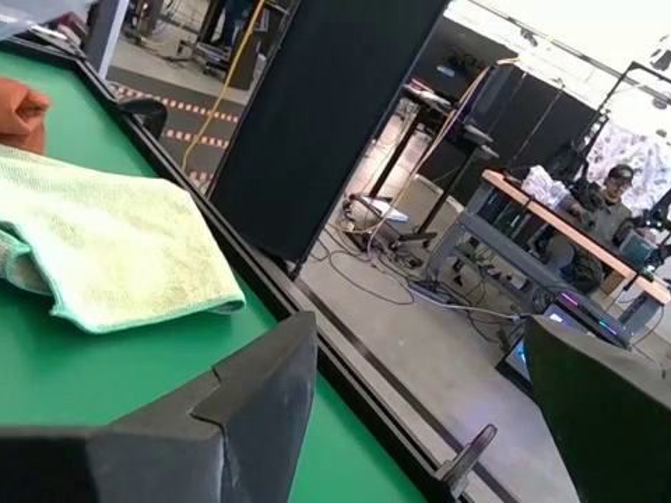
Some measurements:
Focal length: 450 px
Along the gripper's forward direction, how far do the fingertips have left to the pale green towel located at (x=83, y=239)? About 229 mm.
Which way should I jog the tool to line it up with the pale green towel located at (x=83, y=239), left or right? It's left for the pale green towel located at (x=83, y=239).
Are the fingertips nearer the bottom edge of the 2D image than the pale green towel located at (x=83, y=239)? Yes.
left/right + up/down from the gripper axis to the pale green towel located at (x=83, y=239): The alignment correction needed for the pale green towel located at (x=83, y=239) in the end effector's frame is 242 mm to the left and 54 mm down.
